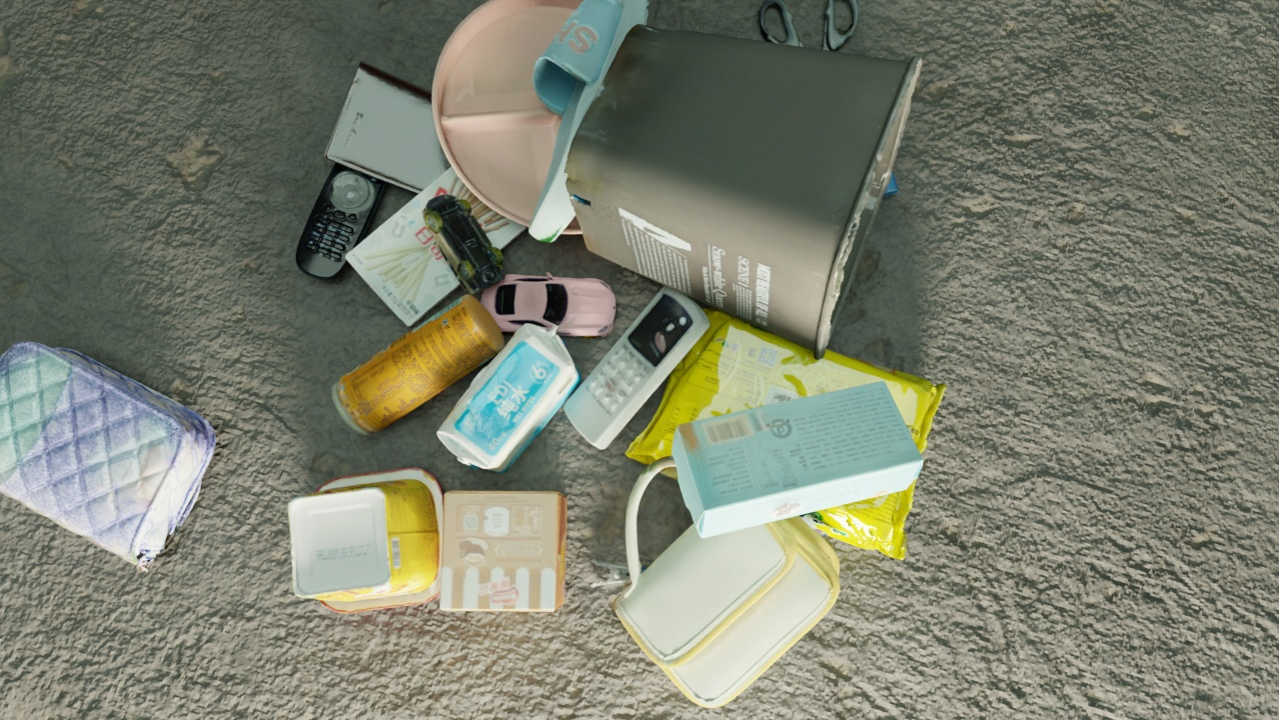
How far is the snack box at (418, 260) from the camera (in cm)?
82.9
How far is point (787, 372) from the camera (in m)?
0.747
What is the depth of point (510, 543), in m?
0.725
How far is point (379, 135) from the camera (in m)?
0.833
